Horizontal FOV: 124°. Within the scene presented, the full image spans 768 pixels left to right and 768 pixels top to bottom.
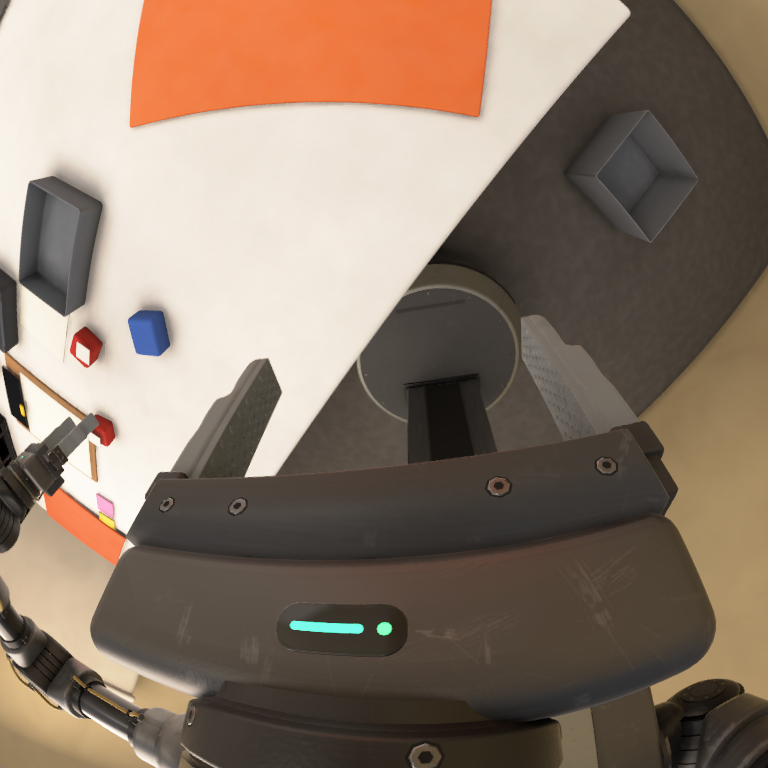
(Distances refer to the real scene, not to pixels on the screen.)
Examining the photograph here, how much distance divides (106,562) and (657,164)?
10.289 feet

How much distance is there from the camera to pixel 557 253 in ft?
3.434

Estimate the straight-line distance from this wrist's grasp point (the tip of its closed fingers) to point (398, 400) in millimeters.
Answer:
947

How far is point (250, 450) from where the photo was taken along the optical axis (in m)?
0.128

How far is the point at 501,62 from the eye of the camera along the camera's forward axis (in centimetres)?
25.1

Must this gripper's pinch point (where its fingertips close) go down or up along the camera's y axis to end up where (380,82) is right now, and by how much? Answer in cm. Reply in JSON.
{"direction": "up", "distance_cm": 29.4}

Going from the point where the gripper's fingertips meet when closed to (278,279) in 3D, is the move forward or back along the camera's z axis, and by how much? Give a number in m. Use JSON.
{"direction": "forward", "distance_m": 0.253}

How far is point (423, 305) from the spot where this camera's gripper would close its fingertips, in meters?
0.800

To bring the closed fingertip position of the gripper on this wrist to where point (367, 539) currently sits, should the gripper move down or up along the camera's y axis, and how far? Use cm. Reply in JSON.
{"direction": "down", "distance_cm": 3.7}

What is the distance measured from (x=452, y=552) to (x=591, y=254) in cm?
130.1

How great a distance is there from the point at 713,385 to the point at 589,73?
1316mm

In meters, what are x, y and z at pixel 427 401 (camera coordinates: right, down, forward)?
(0.121, 0.049, 0.983)

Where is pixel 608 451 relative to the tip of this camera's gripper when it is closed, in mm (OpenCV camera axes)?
(38, 25, -95)

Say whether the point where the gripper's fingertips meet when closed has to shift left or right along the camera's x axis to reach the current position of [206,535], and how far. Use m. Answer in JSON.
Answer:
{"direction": "left", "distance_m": 0.039}

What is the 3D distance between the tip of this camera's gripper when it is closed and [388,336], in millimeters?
834

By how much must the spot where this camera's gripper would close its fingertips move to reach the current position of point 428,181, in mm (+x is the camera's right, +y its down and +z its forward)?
(43, -204, 184)

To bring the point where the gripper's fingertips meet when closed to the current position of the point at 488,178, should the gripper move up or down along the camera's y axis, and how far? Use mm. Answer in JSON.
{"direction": "up", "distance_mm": 210}

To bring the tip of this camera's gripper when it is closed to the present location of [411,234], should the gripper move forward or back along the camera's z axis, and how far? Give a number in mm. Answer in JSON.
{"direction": "forward", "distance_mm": 218}

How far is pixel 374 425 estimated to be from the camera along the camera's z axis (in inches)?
58.65

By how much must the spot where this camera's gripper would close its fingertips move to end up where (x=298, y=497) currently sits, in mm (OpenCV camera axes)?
(-21, 34, -87)
